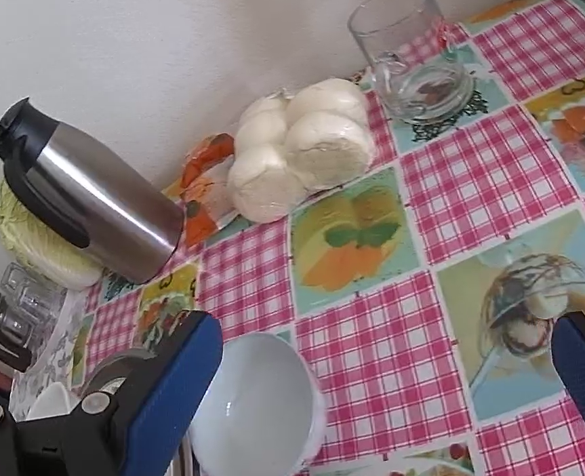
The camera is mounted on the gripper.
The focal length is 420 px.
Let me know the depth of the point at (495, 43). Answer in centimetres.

Around 37 cm.

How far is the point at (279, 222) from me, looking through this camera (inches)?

Around 17 in.

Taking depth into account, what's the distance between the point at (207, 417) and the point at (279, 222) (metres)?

Around 0.21 m.

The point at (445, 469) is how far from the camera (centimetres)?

Around 21 cm.

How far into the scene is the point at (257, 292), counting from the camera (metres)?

Around 0.39 m.

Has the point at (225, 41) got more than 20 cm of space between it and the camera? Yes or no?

Yes.

